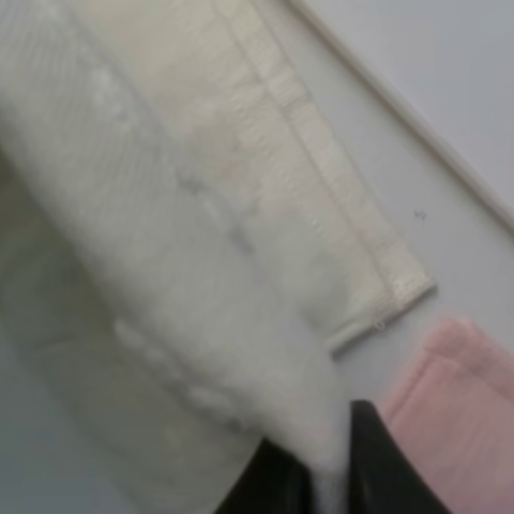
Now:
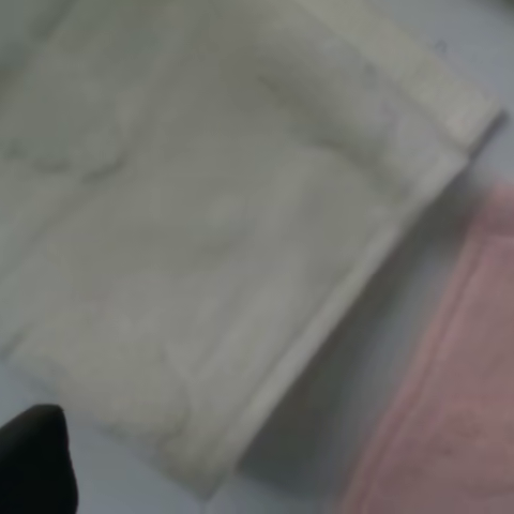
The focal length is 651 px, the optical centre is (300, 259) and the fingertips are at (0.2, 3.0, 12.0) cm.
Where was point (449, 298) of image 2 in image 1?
[397, 392]
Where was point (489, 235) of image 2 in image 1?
[435, 354]
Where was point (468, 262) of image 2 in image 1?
[416, 371]
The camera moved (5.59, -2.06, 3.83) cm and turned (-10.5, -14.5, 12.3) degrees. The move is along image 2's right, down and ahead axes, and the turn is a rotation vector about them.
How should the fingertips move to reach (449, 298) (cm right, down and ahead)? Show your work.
Same point in image 1: (397, 392)
Lens distortion: small
Without the rotation = (397, 392) rotated by (10.5, 14.5, -12.3) degrees = (587, 233)
Shift in x = 587 - 449 = 138 px
Pixels from centre = 587 - 300 = 287 px
Depth = (focal length × move right - pixels from centre × move ahead) / shift = (651 × 5.59 - 287 × 3.83) / 138 = (3639.09 - 1099.21) / 138 = 2539.88 / 138 = 18.4 cm
Right of the camera = (x - centre x) × depth / focal length = (449 - 300) × 18.4 / 651 = 4.2 cm
Down from the camera = (y - centre y) × depth / focal length = (298 - 259) × 18.4 / 651 = 1.1 cm
From the fingertips = (right, down, depth) - fingertips = (4.2, 1.1, 18.4) - (0.2, 3.0, 12.0) = (4.0, -1.9, 6.4) cm
Would closing now pinch that exact spot? no
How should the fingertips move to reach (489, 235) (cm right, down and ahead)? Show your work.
Same point in image 1: (435, 354)
Lens distortion: small
Without the rotation = (435, 354) rotated by (10.5, 14.5, -12.3) degrees = (624, 185)
Shift in x = 624 - 489 = 135 px
Pixels from centre = 624 - 300 = 324 px
Depth = (focal length × move right - pixels from centre × move ahead) / shift = (651 × 5.59 - 324 × 3.83) / 135 = (3639.09 - 1240.92) / 135 = 2398.17 / 135 = 17.8 cm
Right of the camera = (x - centre x) × depth / focal length = (489 - 300) × 17.8 / 651 = 5.2 cm
Down from the camera = (y - centre y) × depth / focal length = (235 - 259) × 17.8 / 651 = -0.7 cm
From the fingertips = (right, down, depth) - fingertips = (5.2, -0.7, 17.8) - (0.2, 3.0, 12.0) = (5.0, -3.7, 5.8) cm
Would closing now pinch that exact spot? no
